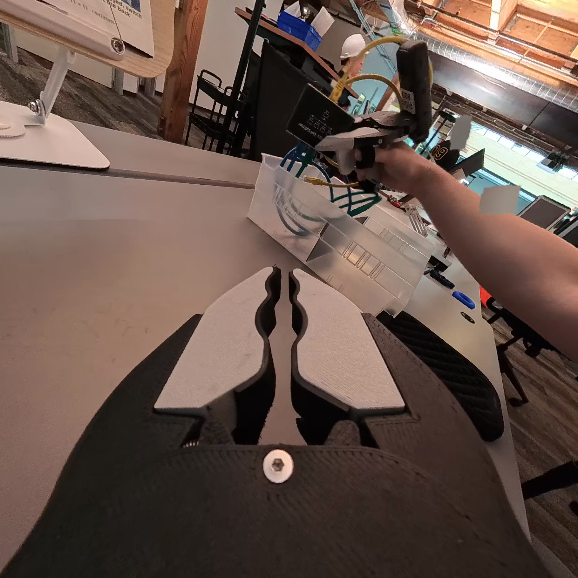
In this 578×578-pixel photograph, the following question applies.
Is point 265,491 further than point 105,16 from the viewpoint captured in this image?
No

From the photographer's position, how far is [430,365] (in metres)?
0.31

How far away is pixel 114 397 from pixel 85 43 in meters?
0.35

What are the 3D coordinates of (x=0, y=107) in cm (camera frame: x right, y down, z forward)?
(-37.0, -23.2, 32.4)

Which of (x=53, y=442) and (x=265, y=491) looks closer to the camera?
(x=265, y=491)

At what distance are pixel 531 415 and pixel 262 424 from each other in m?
2.52

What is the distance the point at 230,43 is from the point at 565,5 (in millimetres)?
4850

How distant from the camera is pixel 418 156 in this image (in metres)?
0.40

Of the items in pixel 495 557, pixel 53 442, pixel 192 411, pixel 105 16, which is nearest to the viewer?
pixel 495 557

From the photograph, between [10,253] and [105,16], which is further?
[105,16]

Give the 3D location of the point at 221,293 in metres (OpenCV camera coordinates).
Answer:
(-0.071, 0.005, 0.267)

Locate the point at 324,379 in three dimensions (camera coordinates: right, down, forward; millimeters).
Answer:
(10, 25, 71)

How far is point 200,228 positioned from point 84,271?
0.16 metres

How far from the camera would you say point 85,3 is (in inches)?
9.34

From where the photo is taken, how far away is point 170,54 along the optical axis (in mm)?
316

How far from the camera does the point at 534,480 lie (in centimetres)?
65.3

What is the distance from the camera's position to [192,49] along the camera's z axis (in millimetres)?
2304

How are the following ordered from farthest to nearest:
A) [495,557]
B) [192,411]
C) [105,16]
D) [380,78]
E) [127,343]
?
[380,78] > [105,16] > [127,343] > [192,411] > [495,557]

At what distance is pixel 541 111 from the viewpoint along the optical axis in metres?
4.43

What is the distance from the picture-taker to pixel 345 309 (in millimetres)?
97

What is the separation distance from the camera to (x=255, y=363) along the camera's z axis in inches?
2.98

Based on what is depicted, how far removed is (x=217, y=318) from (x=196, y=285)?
0.593 feet

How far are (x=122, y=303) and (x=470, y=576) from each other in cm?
23.3
